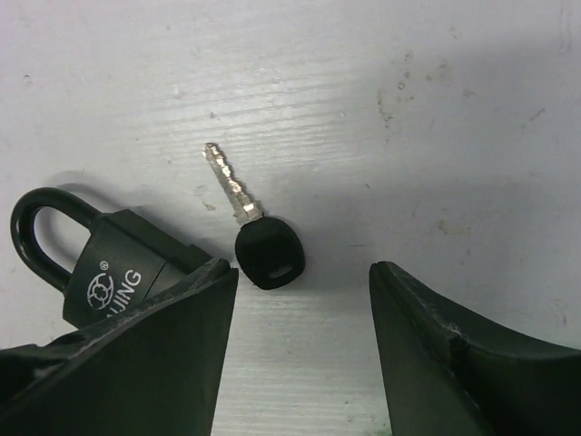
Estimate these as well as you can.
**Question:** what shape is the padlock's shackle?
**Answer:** it's a curved u shape.

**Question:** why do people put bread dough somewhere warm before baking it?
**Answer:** warmth helps the yeast work faster so the dough rises.

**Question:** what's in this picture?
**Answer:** a padlock and a key are lying on a pale, scuffed surface, with the dark fingers of a gripper at the bottom of the view.

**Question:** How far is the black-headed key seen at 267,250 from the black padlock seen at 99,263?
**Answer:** ~6.3 centimeters

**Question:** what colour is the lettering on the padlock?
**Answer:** the lettering is white.

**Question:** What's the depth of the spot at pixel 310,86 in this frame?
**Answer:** It's about 14.5 centimeters away.

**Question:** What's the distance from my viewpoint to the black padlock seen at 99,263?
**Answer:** Looks like 15.0 centimeters.

